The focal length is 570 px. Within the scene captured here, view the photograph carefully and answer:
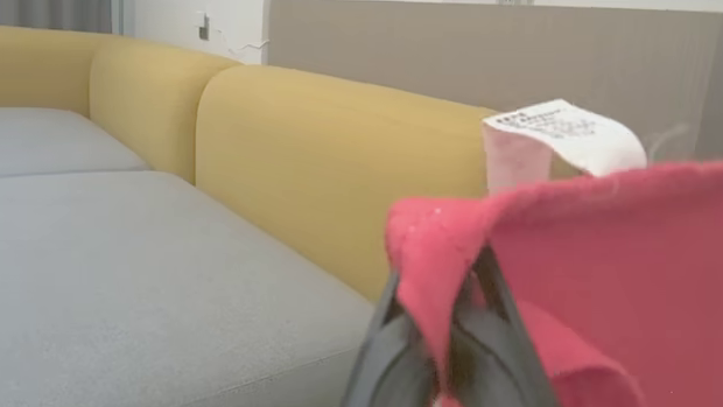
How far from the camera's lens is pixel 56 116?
2.488 m

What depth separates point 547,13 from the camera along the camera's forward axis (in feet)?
3.523

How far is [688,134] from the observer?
0.877 meters

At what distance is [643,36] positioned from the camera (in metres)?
0.919

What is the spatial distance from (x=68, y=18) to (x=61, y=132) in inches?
67.01

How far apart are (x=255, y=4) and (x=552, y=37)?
1.297 meters

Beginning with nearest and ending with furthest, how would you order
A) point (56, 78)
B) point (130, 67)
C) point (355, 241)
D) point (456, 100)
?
point (355, 241) → point (456, 100) → point (130, 67) → point (56, 78)

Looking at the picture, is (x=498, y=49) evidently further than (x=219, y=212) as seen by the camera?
No

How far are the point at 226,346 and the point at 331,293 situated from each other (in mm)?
243

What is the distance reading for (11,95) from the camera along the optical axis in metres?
2.645

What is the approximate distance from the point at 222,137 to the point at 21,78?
5.021 feet

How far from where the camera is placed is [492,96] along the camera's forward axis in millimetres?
1210

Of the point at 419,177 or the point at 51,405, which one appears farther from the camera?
the point at 419,177

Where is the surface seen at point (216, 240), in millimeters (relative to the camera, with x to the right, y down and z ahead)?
(-285, 74, 1191)

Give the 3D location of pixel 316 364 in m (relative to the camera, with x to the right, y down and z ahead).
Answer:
(-0.062, 0.230, 0.841)

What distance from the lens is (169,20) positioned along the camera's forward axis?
109.18 inches

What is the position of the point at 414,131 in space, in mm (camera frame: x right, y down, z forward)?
(96, -130, 1016)

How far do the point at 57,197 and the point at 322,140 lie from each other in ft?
2.111

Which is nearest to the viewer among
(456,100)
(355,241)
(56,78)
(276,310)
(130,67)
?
(276,310)

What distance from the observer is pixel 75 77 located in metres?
2.719

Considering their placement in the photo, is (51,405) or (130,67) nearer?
(51,405)

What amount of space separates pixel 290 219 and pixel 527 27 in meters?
0.663

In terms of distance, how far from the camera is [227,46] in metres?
2.289
